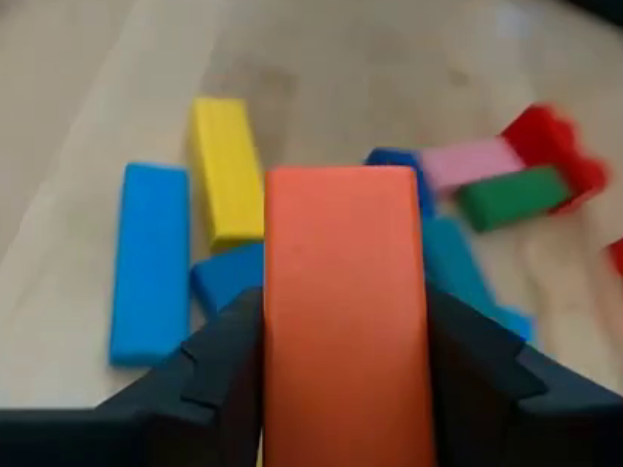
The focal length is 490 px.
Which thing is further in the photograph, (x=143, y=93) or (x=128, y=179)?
(x=143, y=93)

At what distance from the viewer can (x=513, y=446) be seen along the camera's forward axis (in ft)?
0.21

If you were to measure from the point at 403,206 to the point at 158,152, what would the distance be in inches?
5.77

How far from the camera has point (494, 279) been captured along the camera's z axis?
25.5 centimetres

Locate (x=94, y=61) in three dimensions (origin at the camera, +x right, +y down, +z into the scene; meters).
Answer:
(-0.101, -0.080, 0.221)

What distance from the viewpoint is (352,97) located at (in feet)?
0.94

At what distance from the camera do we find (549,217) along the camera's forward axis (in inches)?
11.93

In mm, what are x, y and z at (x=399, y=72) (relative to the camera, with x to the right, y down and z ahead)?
(57, -105, 323)

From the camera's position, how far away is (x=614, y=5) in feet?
1.75

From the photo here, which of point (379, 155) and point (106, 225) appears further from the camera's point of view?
point (379, 155)

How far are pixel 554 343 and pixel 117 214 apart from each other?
21.3cm

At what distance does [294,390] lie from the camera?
83 mm

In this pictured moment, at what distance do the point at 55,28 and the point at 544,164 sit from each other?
0.28m

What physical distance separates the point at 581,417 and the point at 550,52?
0.46 m

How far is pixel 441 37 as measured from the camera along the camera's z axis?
14.66 inches

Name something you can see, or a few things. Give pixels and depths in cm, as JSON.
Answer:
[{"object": "smooth matt orange block", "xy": [341, 317], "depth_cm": 8.6}]

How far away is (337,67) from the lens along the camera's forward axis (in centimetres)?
29.6
